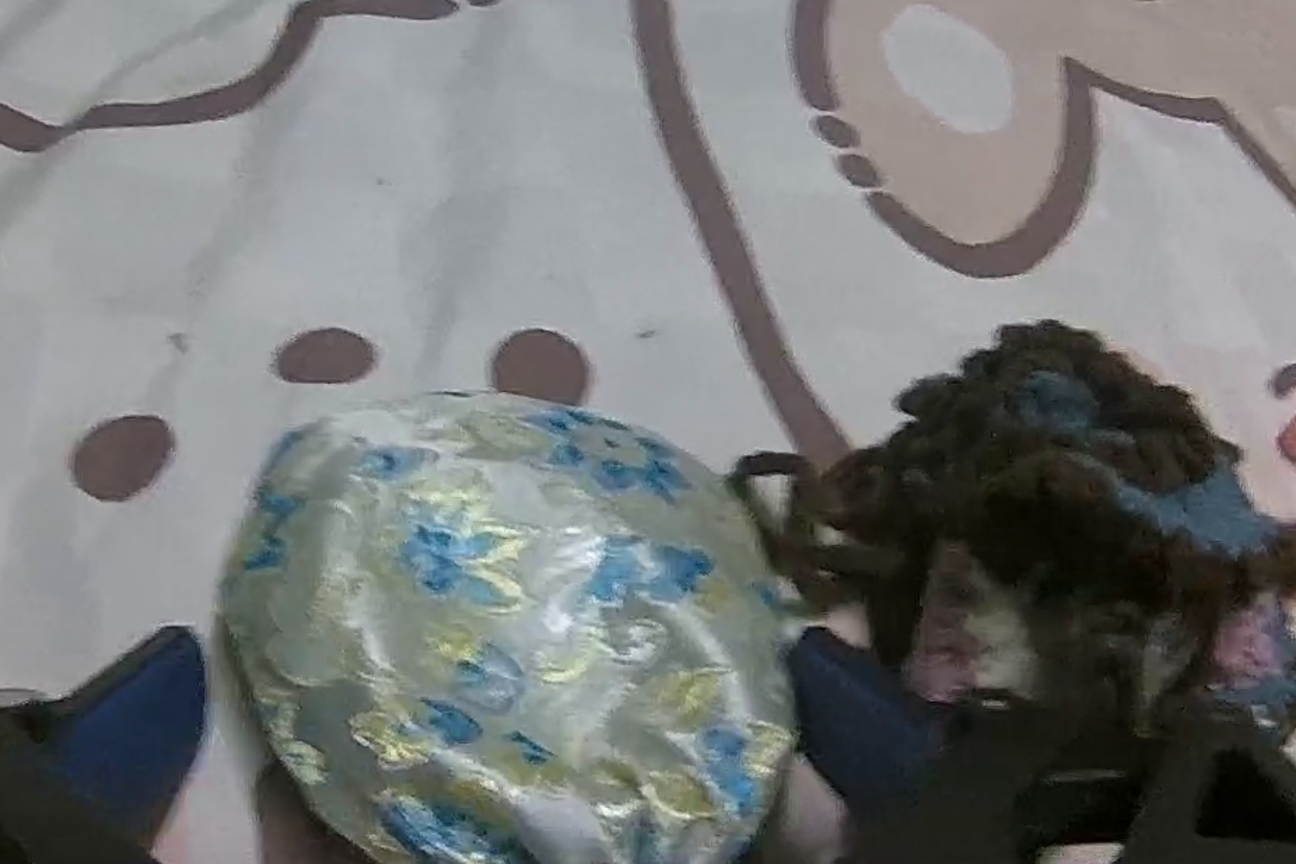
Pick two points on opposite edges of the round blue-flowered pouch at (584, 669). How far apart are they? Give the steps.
Actual size ≈ 7.7 cm
Opposite edges: (223, 620), (790, 697)
Size in pixels = √((790 - 223)² + (697 - 620)²) = 572 px
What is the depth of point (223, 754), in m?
0.151
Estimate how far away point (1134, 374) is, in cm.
15.2
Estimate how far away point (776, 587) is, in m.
0.148
